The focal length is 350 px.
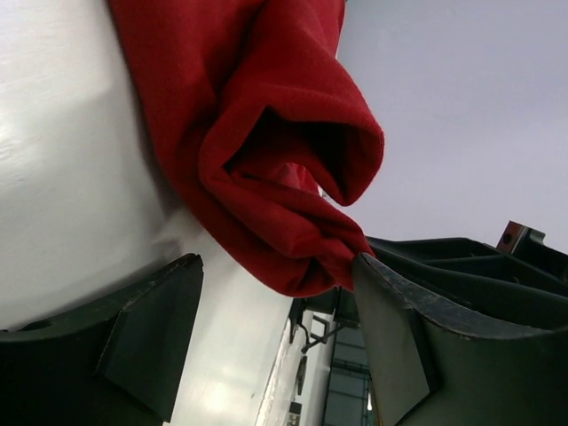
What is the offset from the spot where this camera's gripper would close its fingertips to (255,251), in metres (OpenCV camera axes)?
(-0.007, -0.002, -0.007)

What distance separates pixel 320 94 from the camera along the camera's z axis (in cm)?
10.5

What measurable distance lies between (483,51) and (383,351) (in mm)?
724

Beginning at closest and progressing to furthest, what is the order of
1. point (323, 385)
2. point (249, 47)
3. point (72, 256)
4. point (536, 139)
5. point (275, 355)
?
point (72, 256)
point (249, 47)
point (275, 355)
point (536, 139)
point (323, 385)

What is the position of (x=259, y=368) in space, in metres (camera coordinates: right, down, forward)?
(-0.030, 0.170, 0.390)

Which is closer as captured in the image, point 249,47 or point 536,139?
point 249,47

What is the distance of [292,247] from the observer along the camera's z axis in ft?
0.430

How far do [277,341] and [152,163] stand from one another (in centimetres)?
43.8

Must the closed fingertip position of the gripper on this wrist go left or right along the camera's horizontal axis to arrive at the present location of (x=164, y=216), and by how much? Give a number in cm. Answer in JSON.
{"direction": "left", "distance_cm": 3.9}

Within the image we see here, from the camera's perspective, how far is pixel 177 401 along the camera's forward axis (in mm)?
170

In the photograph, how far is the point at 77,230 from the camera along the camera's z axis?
0.283ft

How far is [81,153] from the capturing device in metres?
0.083

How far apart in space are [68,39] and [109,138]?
0.081ft

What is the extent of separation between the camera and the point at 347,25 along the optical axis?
2.174ft

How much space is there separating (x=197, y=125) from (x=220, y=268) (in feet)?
0.340

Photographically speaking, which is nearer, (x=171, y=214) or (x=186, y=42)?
(x=186, y=42)

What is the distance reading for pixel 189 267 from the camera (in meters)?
0.140

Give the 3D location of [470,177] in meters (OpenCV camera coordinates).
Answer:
(0.410, -0.089, 0.766)

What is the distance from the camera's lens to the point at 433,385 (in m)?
0.069

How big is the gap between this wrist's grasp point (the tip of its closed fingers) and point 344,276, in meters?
0.035

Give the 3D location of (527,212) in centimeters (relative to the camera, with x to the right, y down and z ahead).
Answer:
(54.4, -1.2, 77.5)

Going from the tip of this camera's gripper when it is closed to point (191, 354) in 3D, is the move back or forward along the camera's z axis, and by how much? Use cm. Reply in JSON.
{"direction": "forward", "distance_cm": 2.8}

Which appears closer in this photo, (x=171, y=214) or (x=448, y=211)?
(x=171, y=214)

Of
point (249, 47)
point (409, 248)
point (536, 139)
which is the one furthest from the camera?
point (536, 139)

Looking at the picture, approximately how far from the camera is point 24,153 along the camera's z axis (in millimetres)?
69

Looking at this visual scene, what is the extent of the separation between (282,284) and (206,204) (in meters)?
0.053

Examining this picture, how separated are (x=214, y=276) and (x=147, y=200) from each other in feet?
0.282
